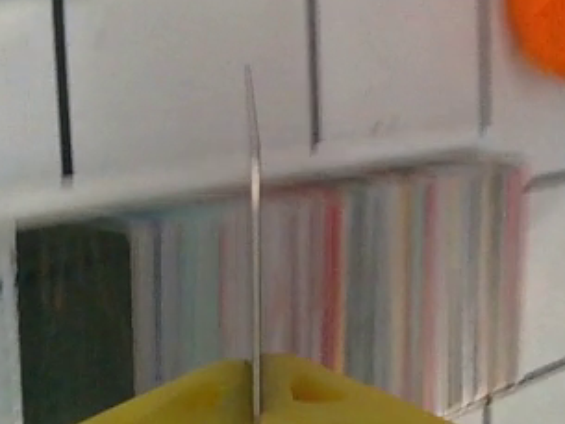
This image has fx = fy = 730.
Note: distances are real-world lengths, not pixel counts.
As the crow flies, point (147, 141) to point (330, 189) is 6.4 cm.
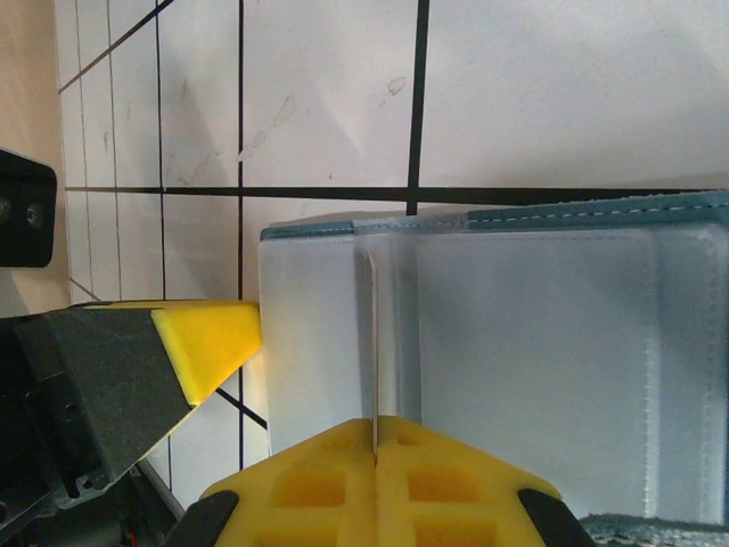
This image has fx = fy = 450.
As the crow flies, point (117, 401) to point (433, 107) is 13.0 cm.
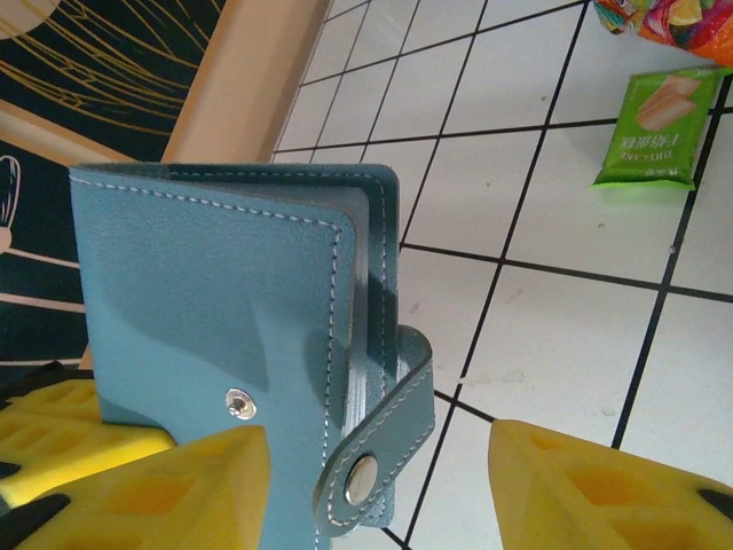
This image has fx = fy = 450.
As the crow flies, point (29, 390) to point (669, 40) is 33.4 cm.
